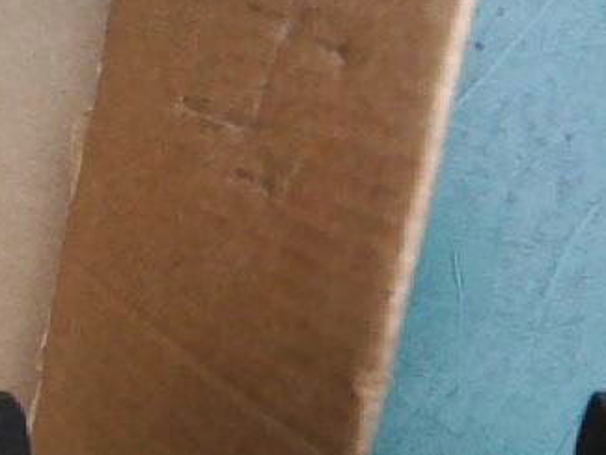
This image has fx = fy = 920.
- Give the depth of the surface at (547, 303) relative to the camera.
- 229 mm
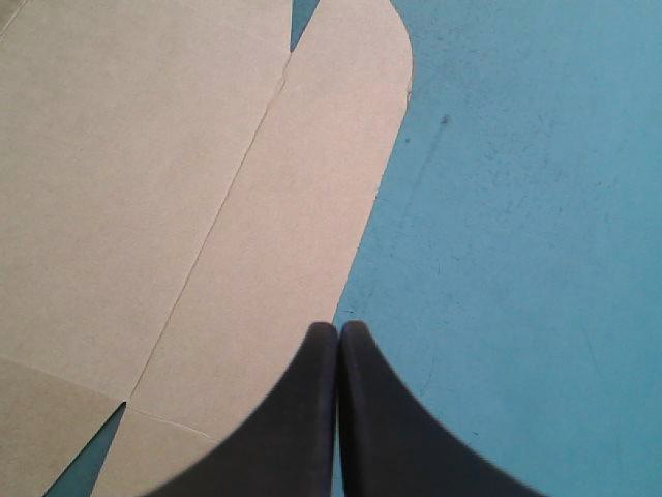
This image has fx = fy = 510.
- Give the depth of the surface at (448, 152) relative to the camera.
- 399 mm
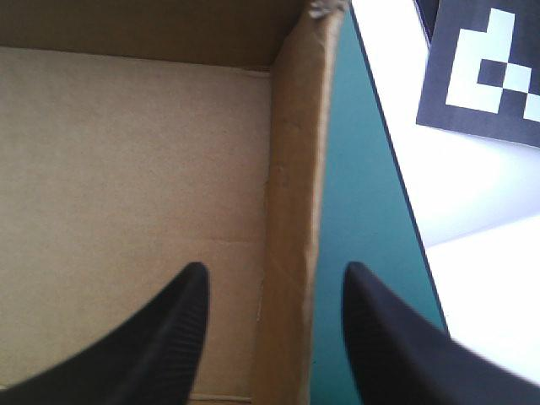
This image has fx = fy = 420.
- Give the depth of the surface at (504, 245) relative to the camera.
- 315 mm
